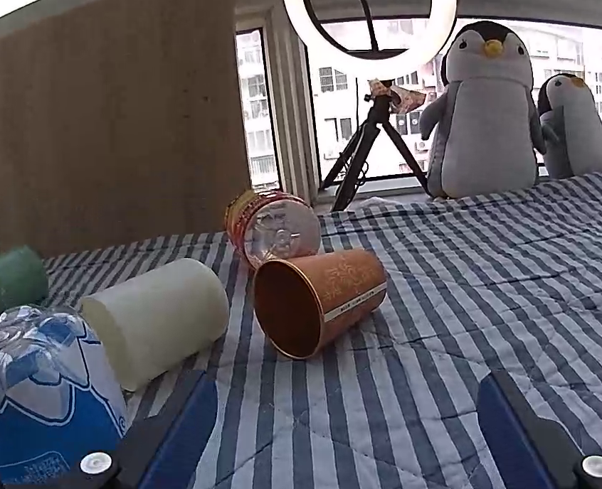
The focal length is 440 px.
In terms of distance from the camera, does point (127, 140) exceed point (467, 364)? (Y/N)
Y

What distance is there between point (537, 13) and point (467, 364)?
~26.3 inches

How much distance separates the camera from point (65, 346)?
~4.6 inches

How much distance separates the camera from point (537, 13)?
~24.0 inches

